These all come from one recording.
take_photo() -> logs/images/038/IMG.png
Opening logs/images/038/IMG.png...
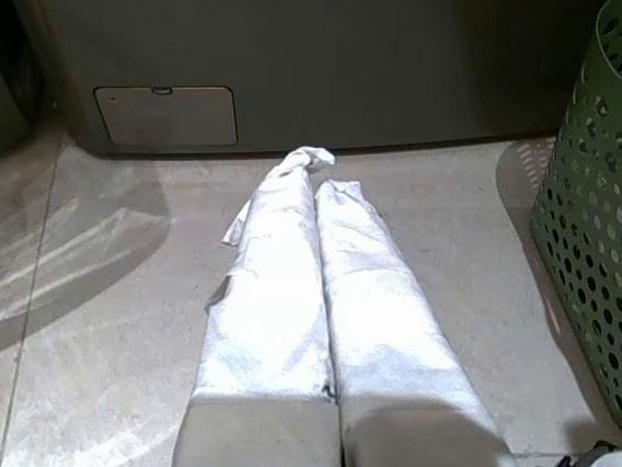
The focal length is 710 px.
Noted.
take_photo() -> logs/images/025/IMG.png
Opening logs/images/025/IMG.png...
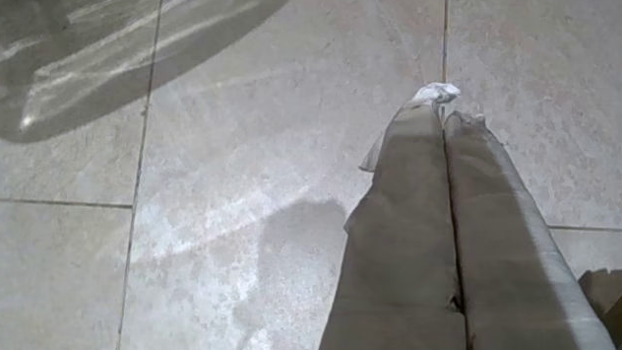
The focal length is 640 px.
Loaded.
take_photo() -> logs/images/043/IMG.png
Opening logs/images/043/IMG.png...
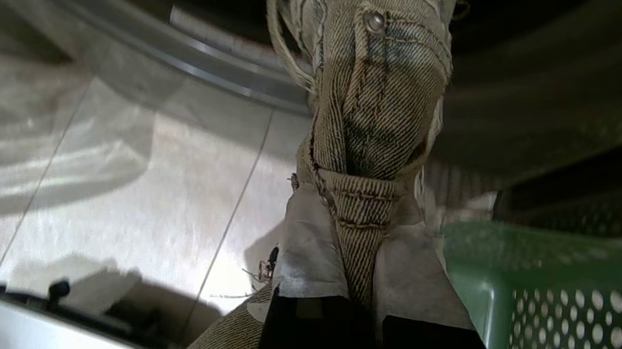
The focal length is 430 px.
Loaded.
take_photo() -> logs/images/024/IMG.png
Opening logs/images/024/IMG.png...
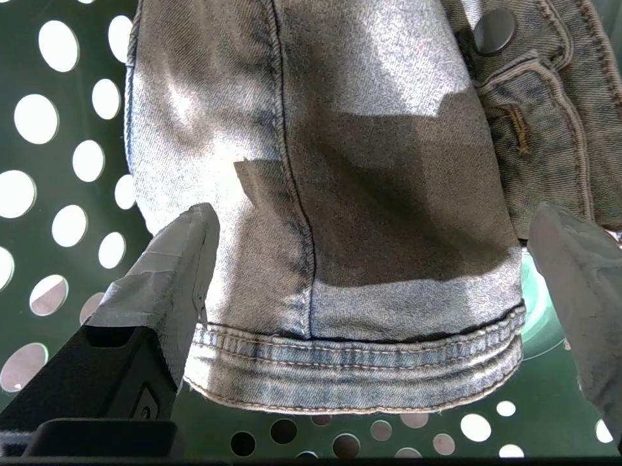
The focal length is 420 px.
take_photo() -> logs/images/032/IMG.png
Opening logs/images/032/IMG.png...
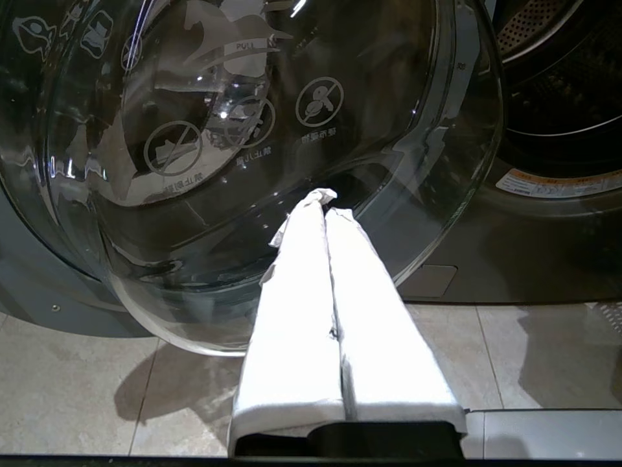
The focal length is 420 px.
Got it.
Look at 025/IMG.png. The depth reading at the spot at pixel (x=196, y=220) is 72.4cm.
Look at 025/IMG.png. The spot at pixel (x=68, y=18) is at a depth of 77.9cm.
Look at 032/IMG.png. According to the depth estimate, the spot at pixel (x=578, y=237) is 77.3cm from the camera.
